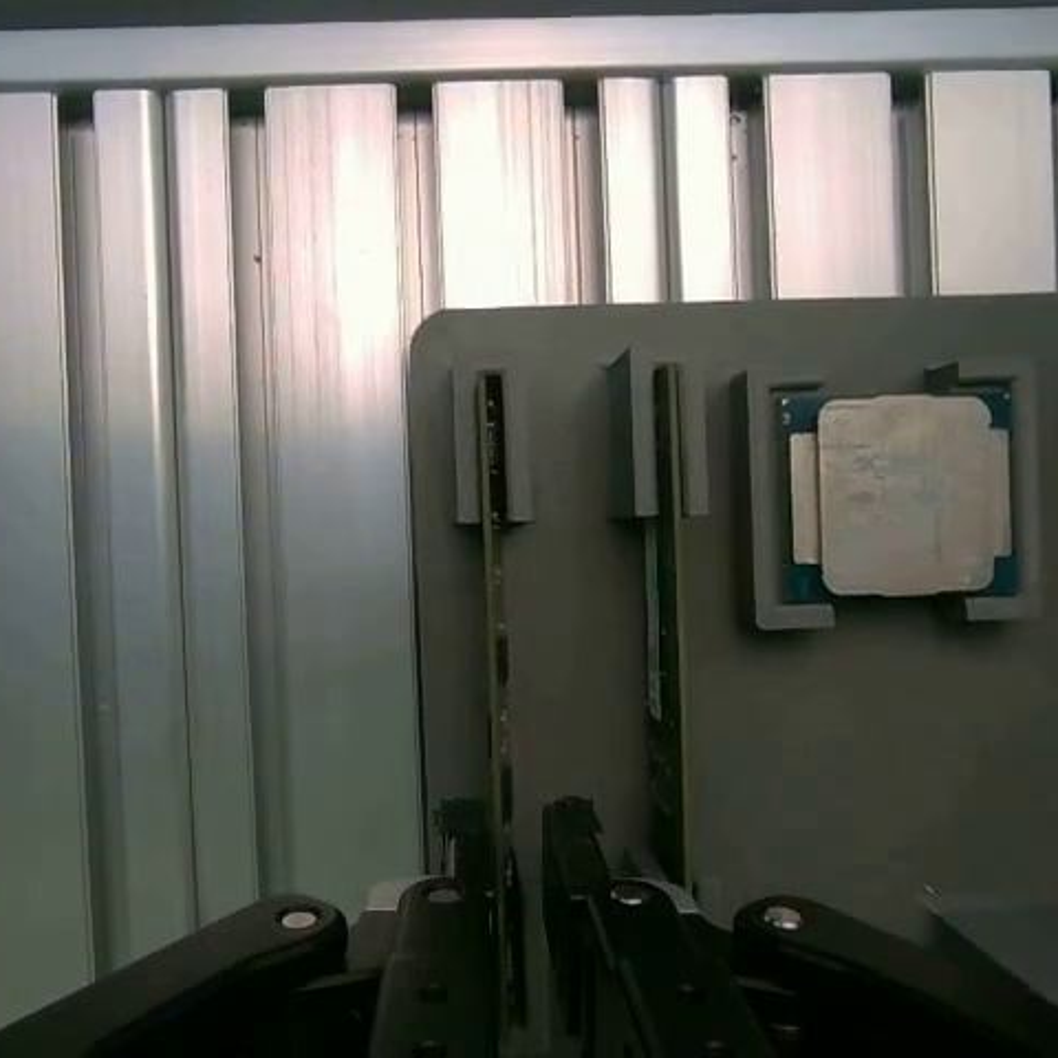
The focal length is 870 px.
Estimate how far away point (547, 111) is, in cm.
20.8
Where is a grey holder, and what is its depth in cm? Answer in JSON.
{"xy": [818, 748], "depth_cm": 20.0}
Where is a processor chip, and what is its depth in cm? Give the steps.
Pixel: (893, 499)
Endpoints: (912, 395), (912, 596)
Size in pixels = 596 - 395 = 201 px
Physical size ≈ 4.3 cm
Depth = focal length · physical size / size in pixels = 870 · 4.3 / 201 = 18.6 cm
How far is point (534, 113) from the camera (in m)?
0.21
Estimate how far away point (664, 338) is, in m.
0.20
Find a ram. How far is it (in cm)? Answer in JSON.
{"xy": [497, 598], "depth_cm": 18.7}
